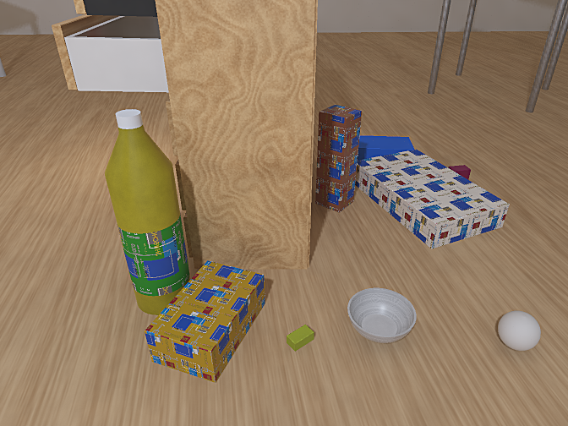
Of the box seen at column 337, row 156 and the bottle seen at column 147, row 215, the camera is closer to the bottle.
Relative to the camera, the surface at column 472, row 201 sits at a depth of 0.87 metres.
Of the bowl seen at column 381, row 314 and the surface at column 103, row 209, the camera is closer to the bowl seen at column 381, row 314.
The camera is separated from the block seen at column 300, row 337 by 0.62 metres.
